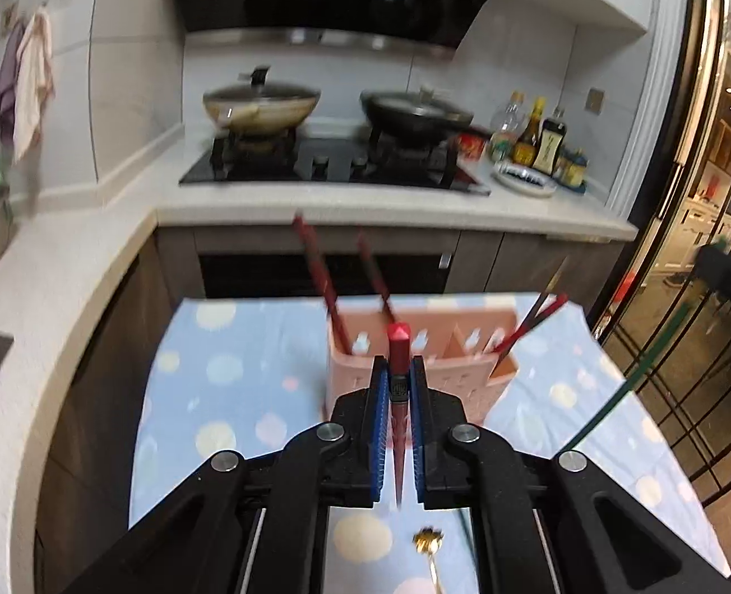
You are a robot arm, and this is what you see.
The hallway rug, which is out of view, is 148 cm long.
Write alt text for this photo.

A black gripper holds a red-tipped stick upright in front of a pink holder in a kitchen.

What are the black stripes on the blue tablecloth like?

It has pale dots, not black stripes.

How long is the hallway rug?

148 cm

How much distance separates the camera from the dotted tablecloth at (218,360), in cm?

It's 40.4 cm away.

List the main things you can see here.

A gripper, red sticks, a pink holder, a gold utensil, a dotted tablecloth, two lidded pans, a stove, bottles, a plate and hanging cloths.

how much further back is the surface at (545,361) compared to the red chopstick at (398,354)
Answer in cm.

Depth difference is 35.7 cm.

